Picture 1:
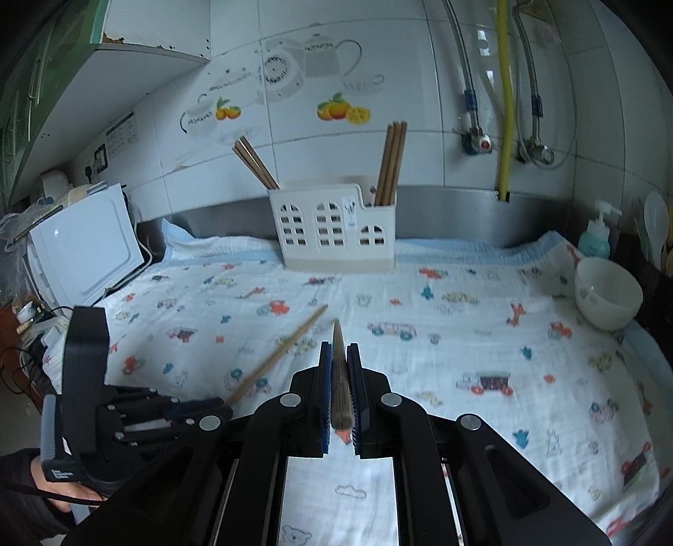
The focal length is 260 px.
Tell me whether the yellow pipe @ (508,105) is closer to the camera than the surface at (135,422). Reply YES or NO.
NO.
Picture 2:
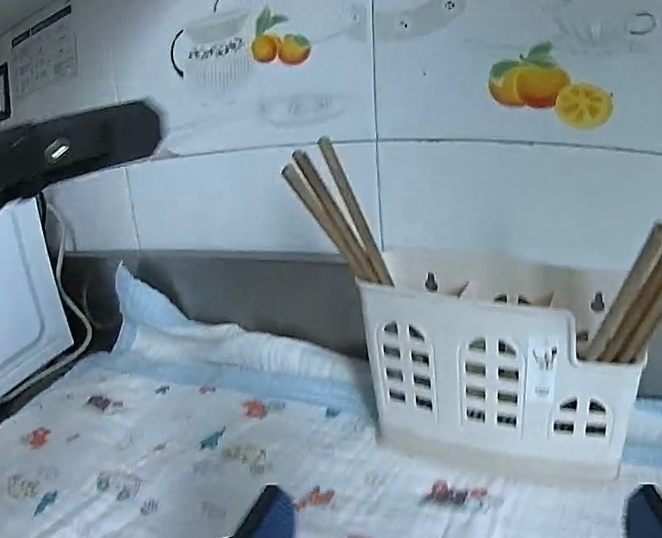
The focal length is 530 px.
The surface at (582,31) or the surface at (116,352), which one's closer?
The surface at (582,31).
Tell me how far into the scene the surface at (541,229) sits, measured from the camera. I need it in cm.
About 41.7 cm.
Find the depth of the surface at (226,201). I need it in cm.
About 55.7 cm.
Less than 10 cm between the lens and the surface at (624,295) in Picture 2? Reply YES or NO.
NO.
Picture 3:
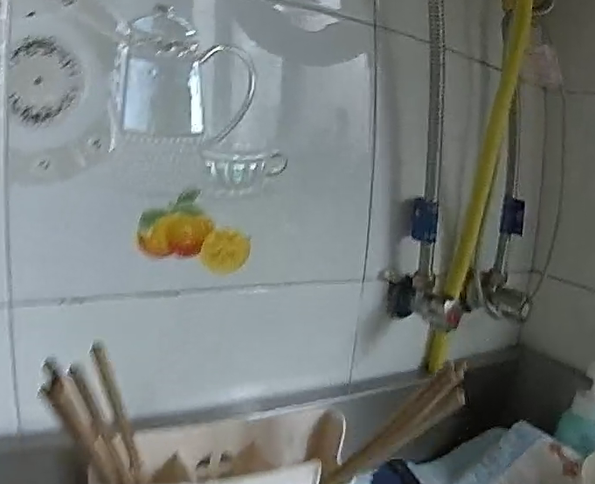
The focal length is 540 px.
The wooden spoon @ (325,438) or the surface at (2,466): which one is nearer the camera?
The surface at (2,466).
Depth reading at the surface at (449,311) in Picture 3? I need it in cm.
About 50.7 cm.
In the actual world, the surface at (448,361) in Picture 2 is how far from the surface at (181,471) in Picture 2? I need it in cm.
About 23.7 cm.
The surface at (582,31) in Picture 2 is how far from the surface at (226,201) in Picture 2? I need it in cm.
About 37.8 cm.
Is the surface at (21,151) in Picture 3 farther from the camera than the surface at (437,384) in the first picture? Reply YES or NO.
YES.
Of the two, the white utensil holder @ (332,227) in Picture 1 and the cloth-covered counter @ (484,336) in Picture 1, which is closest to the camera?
The cloth-covered counter.
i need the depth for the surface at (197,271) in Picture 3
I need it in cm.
About 43.1 cm.
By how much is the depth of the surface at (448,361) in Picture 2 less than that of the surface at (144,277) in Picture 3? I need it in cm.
6.6 cm.
